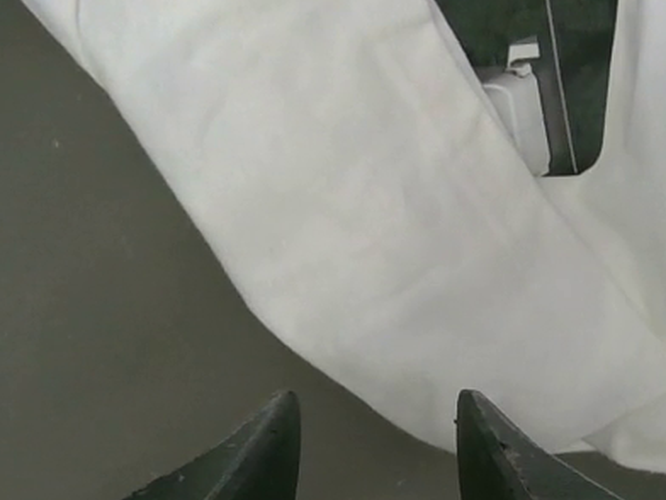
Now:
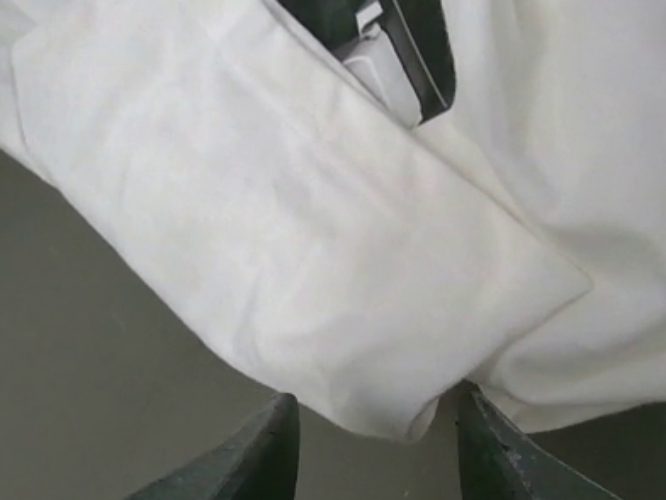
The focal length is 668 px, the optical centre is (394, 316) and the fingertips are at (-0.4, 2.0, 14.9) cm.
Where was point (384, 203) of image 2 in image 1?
[509, 244]
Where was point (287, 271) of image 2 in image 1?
[396, 278]
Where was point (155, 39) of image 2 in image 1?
out of view
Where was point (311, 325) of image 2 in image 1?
[412, 340]
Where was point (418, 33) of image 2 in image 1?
[571, 94]
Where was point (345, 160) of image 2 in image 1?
[478, 189]
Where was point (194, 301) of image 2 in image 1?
[262, 269]
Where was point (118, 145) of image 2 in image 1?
[210, 70]
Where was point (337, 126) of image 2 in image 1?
[474, 151]
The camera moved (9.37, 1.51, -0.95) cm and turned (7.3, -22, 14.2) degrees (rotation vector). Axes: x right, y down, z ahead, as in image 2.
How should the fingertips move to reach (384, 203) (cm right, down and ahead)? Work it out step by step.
In image 1: (509, 244)
Lens distortion: small
Corrected for the turn = (509, 244) rotated by (-7.3, 22, -14.2) degrees = (788, 260)
Parallax in x = 788 - 384 = 404 px
Pixels from centre = 788 - 394 = 394 px
Depth = (focal length × move right - pixels from centre × move ahead) / parallax = (668 × 9.37 - 394 × (-0.95)) / 404 = (6259.16 - (-374.3)) / 404 = 6633.46 / 404 = 16.4 cm
Right of the camera = (x - centre x) × depth / focal length = (384 - 394) × 16.4 / 668 = -0.2 cm
Down from the camera = (y - centre y) × depth / focal length = (203 - 316) × 16.4 / 668 = -2.8 cm
From the fingertips = (right, down, depth) - fingertips = (-0.2, -2.8, 16.4) - (-0.4, 2.0, 14.9) = (0.2, -4.8, 1.5) cm
Between the fingers? no
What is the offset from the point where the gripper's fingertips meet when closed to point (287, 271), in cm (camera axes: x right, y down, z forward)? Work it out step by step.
In image 1: (396, 278)
Lens distortion: small
Corrected for the turn = (396, 278) rotated by (-7.3, 22, -14.2) degrees = (664, 331)
Parallax in x = 664 - 287 = 377 px
Pixels from centre = 664 - 394 = 270 px
Depth = (focal length × move right - pixels from centre × move ahead) / parallax = (668 × 9.37 - 270 × (-0.95)) / 377 = (6259.16 - (-256.5)) / 377 = 6515.66 / 377 = 17.3 cm
Right of the camera = (x - centre x) × depth / focal length = (287 - 394) × 17.3 / 668 = -2.8 cm
Down from the camera = (y - centre y) × depth / focal length = (271 - 316) × 17.3 / 668 = -1.2 cm
From the fingertips = (right, down, depth) - fingertips = (-2.8, -1.2, 17.3) - (-0.4, 2.0, 14.9) = (-2.4, -3.2, 2.4) cm
Between the fingers? no
